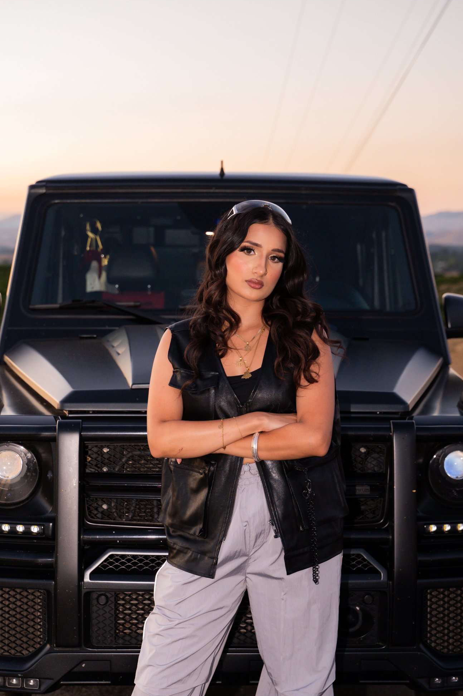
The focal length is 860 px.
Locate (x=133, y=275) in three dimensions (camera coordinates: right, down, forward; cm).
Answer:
(-44, -33, 388)

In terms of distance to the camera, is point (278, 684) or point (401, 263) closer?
point (278, 684)

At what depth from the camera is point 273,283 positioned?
7.70 feet

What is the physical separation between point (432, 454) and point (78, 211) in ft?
6.65

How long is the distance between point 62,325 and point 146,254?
1.69 feet

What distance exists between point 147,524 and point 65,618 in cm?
37

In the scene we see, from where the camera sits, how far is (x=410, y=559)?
2715 millimetres

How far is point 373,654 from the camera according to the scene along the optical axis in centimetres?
273

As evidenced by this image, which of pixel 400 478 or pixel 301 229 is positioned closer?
pixel 400 478

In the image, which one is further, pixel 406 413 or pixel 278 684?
pixel 406 413

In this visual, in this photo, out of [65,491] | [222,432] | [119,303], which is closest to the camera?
[222,432]

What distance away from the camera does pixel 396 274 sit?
157 inches

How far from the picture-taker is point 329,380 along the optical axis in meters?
2.33

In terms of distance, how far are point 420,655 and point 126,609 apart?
0.94 meters

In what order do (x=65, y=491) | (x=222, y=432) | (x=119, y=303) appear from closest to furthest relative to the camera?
(x=222, y=432)
(x=65, y=491)
(x=119, y=303)

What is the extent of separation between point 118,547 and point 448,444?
112 cm

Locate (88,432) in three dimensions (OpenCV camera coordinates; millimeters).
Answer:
(-443, 261, 2664)

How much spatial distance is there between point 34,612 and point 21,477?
0.42 meters

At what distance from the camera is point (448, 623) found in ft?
9.06

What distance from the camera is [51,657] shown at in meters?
2.67

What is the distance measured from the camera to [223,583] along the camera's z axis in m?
2.34

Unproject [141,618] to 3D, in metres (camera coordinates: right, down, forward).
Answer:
(-0.28, 0.85, 2.69)

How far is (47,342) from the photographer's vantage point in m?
3.59
